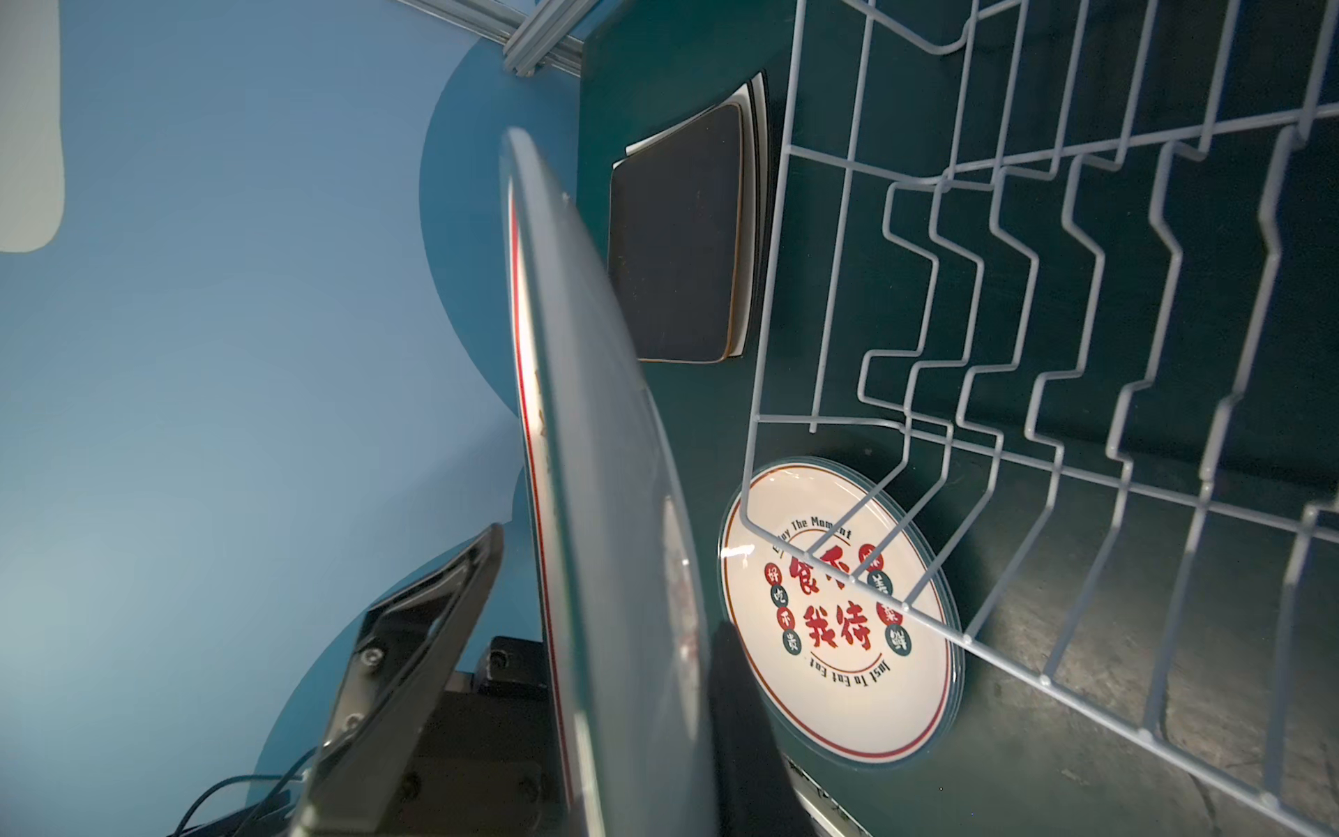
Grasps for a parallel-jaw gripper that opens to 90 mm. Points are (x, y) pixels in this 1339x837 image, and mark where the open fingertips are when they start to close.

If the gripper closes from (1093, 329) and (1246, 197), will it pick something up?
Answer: Yes

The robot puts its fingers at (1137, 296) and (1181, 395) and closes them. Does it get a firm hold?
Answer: No

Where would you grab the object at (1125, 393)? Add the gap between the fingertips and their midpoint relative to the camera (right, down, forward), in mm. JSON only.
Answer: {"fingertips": [[1124, 322], [1204, 333]], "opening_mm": 27, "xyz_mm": [225, -24, 214]}

